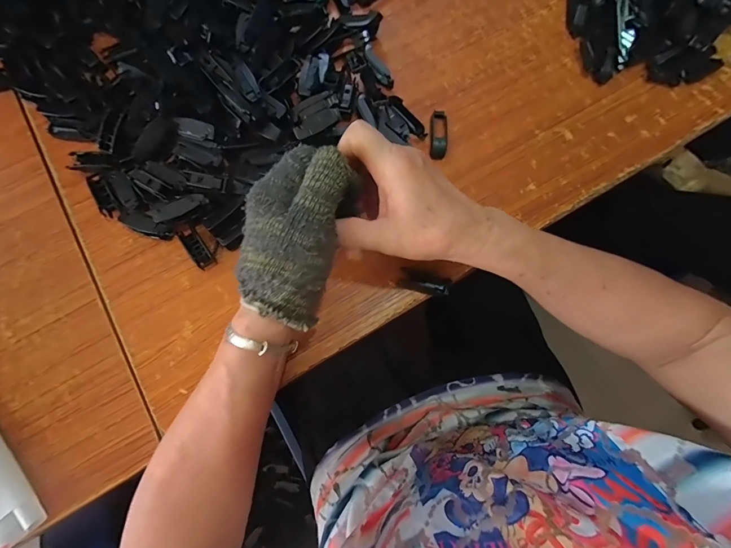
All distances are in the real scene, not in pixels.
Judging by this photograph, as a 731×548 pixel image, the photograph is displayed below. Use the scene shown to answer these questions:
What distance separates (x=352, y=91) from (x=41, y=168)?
1.101 ft

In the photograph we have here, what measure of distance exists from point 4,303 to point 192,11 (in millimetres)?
351

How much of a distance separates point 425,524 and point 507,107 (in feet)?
1.335

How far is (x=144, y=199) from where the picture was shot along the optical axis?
34.0cm

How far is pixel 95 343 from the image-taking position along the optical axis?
1.056 feet

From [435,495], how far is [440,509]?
15 mm

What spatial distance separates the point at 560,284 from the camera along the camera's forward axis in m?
0.270

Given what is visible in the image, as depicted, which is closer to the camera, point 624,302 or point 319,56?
point 624,302

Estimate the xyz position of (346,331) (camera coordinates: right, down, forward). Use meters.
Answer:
(-0.018, 0.054, 0.326)

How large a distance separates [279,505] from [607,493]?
0.593 metres

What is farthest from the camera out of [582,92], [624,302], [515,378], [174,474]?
[515,378]

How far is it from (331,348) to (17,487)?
0.867 ft

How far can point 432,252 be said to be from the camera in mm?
259

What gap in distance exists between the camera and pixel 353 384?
462mm

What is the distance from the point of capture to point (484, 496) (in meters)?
0.260

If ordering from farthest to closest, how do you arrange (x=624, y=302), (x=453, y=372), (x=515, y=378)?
(x=453, y=372) > (x=515, y=378) > (x=624, y=302)

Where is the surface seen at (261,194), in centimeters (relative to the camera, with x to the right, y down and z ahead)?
(-7.2, -5.5, 24.2)

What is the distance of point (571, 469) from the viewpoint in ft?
0.828

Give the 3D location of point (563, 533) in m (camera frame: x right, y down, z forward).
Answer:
(0.122, 0.160, 0.214)

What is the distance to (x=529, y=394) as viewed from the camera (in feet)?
1.528

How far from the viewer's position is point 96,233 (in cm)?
34.4

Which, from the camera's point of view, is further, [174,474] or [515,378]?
[515,378]

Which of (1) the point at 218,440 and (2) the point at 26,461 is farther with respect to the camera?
(2) the point at 26,461
